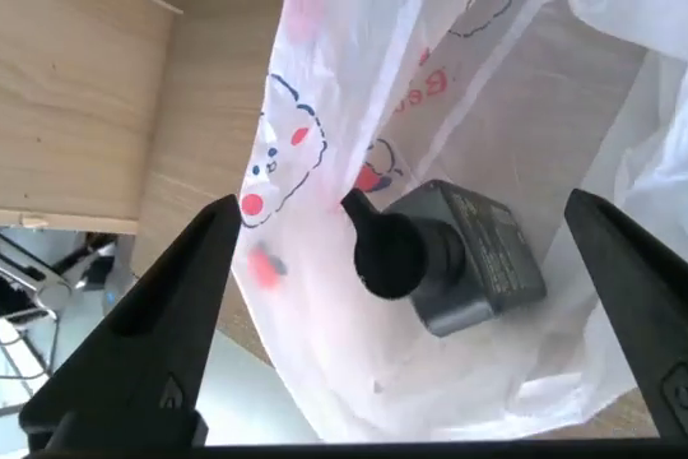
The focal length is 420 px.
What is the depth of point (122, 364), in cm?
7.3
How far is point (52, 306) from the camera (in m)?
1.411
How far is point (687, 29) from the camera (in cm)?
14.8
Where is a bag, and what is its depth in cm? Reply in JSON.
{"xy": [526, 100], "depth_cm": 24.2}
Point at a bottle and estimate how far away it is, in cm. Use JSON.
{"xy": [441, 254], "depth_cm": 15.3}
